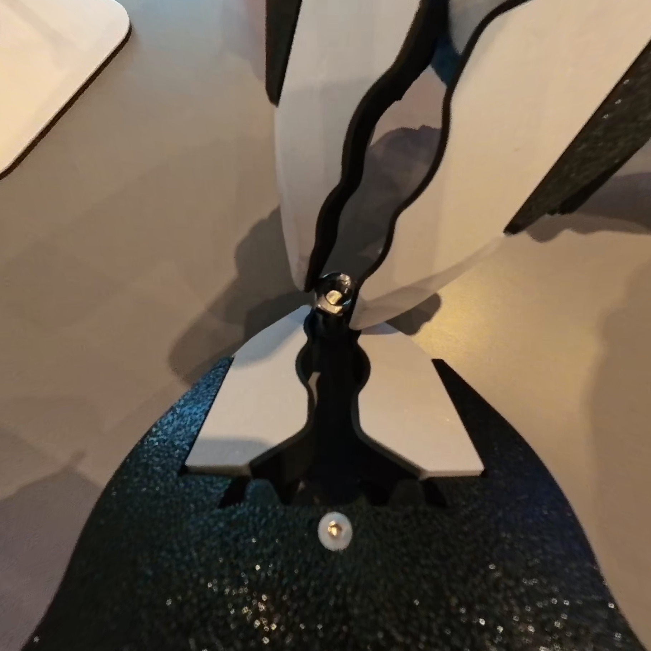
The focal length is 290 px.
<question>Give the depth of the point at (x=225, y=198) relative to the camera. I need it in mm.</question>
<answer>172 mm</answer>
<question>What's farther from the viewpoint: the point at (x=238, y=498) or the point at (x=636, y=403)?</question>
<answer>The point at (x=636, y=403)</answer>
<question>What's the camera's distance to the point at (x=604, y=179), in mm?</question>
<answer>75 mm</answer>
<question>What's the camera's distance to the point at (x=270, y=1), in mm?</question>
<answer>70 mm</answer>
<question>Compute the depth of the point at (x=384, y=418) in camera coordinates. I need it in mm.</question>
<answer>74 mm</answer>
